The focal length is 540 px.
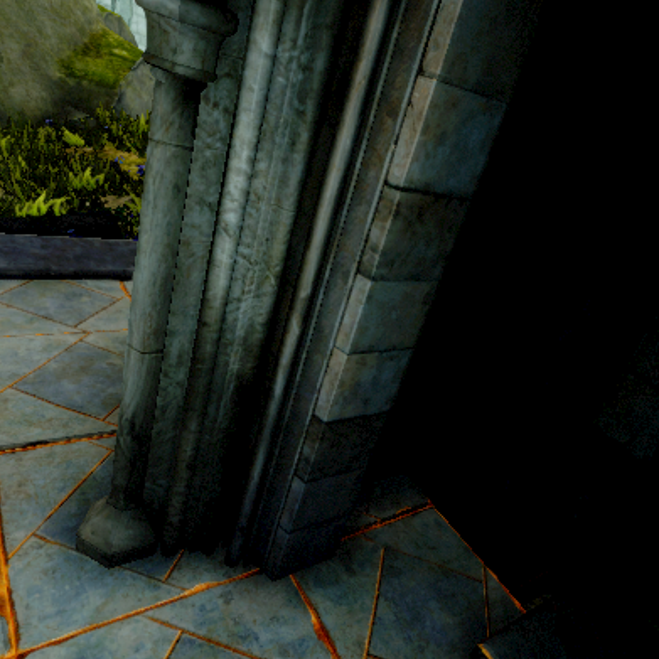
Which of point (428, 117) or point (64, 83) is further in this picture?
point (64, 83)

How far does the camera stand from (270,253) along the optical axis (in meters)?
1.91

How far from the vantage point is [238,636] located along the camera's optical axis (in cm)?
229

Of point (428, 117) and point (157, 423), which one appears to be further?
point (157, 423)

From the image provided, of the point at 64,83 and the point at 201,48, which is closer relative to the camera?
the point at 201,48

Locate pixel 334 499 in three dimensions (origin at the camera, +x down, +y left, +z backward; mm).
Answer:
(782, -30, -2462)

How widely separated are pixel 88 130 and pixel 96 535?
713 cm

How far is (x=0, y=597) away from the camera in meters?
2.22

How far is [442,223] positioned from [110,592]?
6.72 ft

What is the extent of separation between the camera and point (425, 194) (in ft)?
5.82

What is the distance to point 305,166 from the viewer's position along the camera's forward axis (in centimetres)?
177

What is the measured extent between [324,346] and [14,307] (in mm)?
2974

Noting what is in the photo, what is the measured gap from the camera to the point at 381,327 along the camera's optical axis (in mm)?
2007

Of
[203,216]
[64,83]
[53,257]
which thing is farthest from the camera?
[64,83]

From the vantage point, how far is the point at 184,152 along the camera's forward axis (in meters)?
1.75

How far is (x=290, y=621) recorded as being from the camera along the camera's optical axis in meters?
2.40

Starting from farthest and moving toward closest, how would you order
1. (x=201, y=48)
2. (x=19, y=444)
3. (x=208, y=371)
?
(x=19, y=444) → (x=208, y=371) → (x=201, y=48)

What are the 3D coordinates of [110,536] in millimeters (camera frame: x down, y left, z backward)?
(906, 948, -2404)

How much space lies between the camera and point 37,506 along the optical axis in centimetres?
263

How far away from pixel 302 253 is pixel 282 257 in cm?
8

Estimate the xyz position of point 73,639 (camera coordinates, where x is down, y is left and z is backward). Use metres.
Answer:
(1.20, 0.98, -2.13)

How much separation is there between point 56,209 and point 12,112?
13.5 feet

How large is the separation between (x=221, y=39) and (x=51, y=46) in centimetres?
1035
